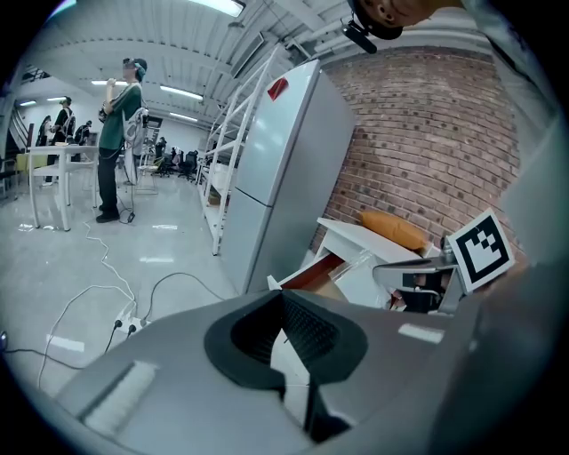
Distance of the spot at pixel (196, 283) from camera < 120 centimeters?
yes
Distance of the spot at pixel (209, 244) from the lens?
127.0 centimeters
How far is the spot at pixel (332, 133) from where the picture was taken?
69.6 centimeters
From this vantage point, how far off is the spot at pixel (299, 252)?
101.5 centimeters
